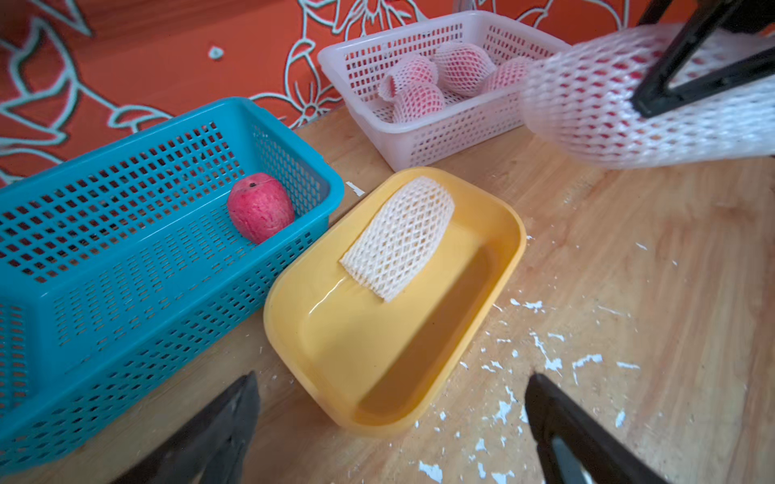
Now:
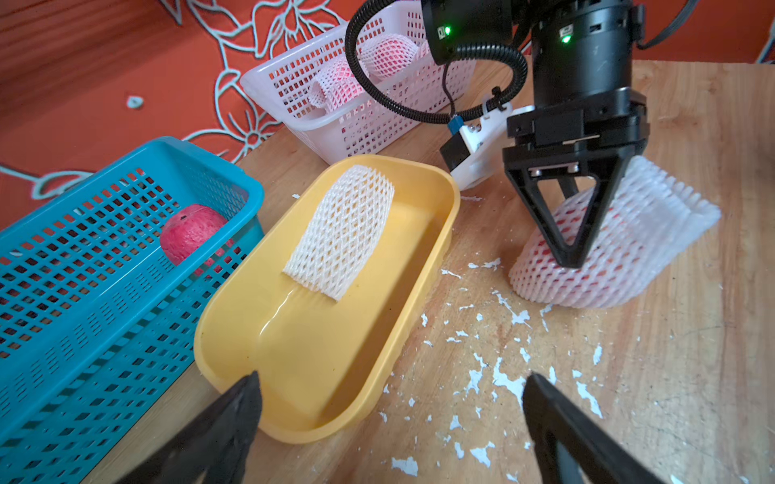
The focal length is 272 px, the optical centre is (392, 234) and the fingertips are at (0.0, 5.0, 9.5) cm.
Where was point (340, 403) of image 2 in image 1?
[385, 403]
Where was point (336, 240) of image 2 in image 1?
[397, 246]
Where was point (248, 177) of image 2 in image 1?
[329, 168]
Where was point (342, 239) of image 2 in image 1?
[403, 247]
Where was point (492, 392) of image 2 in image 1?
[518, 426]
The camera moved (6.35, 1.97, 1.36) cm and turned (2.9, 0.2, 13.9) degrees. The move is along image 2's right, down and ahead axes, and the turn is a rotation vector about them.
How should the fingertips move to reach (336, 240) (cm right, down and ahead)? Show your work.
Same point in image 1: (397, 246)
Lens distortion: small
With the camera's turn undone = (397, 246) rotated by (-2.9, -0.2, -13.9) degrees = (400, 258)
Shift in x = 400 − 336 = 64 px
Pixels from centre = 400 − 392 = 8 px
Depth = (focal length × move right − pixels from centre × move ahead) ÷ shift = (272 × 6.35 − 8 × 1.36) ÷ 64 = (1727.2 − 10.88) ÷ 64 = 1716.32 ÷ 64 = 26.8 cm
Right of the camera = (x − centre x) × depth ÷ focal length = (336 − 392) × 26.8 ÷ 272 = -5.5 cm
Down from the camera = (y − centre y) × depth ÷ focal length = (240 − 234) × 26.8 ÷ 272 = 0.6 cm
Offset = (right, down, depth) − fingertips = (-5.5, 0.6, 26.8) − (0.0, 5.0, 9.5) = (-5.5, -4.4, 17.3) cm
Would the fingertips close on that exact spot? no
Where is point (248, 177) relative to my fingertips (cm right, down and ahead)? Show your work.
Same point in image 1: (329, 168)
Lens distortion: small
With the camera's turn undone = (329, 168) rotated by (-2.9, -0.2, -13.9) degrees = (316, 199)
Shift in x = 316 − 248 = 68 px
Pixels from centre = 316 − 392 = -76 px
Depth = (focal length × move right − pixels from centre × move ahead) ÷ shift = (272 × 6.35 − (-76) × 1.36) ÷ 68 = (1727.2 − (-103.36)) ÷ 68 = 1830.56 ÷ 68 = 26.9 cm
Right of the camera ≈ -14.3 cm
Down from the camera ≈ -5.2 cm
Offset = (right, down, depth) − fingertips = (-14.3, -5.2, 26.9) − (0.0, 5.0, 9.5) = (-14.3, -10.2, 17.4) cm
Would the fingertips close on that exact spot? no
